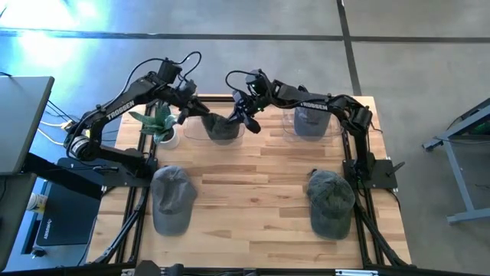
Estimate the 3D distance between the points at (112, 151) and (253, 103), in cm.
49.1
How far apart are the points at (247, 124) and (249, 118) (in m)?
0.026
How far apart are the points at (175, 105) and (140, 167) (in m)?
0.286
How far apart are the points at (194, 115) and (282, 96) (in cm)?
32.2
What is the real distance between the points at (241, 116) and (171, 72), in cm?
27.7
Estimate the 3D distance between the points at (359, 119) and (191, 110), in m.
0.546
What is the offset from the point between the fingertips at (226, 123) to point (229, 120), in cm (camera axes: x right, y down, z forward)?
1.2, -0.8, -1.4
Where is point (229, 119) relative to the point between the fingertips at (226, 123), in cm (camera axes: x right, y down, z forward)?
1.2, -1.1, -1.3
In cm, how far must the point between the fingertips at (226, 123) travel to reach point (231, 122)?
2.3
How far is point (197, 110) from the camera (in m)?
0.875
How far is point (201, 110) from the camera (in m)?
0.885
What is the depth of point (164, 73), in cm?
80.2
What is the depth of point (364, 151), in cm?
83.8
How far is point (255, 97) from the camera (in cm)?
86.6
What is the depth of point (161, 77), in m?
0.801
